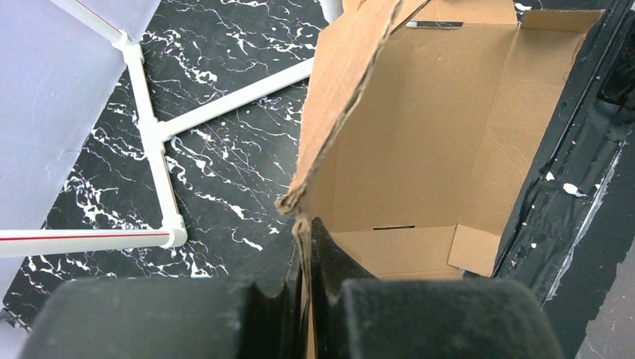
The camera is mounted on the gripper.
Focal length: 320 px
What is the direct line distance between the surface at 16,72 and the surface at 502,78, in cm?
67.8 centimetres
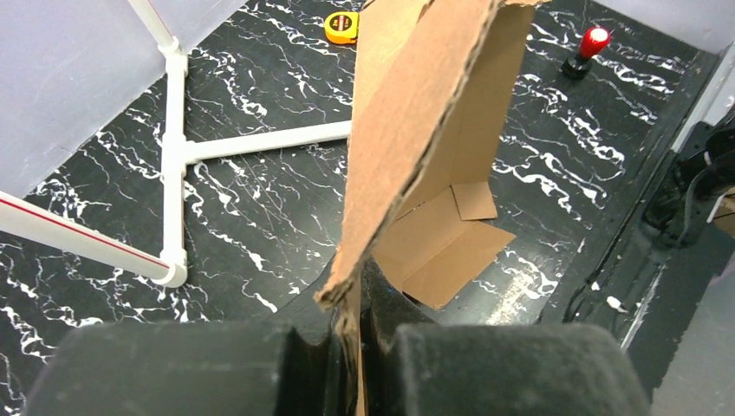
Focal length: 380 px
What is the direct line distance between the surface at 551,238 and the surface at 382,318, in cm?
51.3 centimetres
